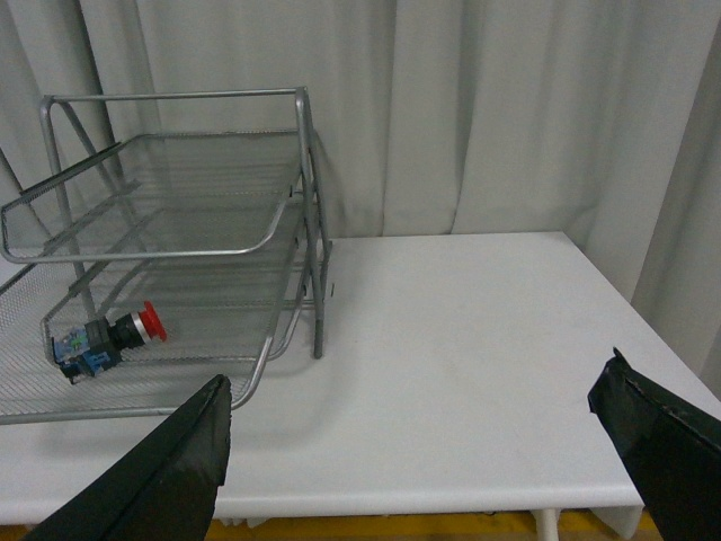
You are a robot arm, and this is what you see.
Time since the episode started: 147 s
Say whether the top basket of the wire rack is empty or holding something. empty
Is the spot at pixel (373, 254) or the spot at pixel (604, 308) the nearer one? spot at pixel (604, 308)
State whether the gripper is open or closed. open
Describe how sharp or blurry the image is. mostly sharp
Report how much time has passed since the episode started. 147 s
Please report the distance between the lens and the button at (107, 339). Give it in cm. Round it. Just the number. 36
What's the camera depth reading for the rack at (306, 225), in cm? Round it. Just the number. 50
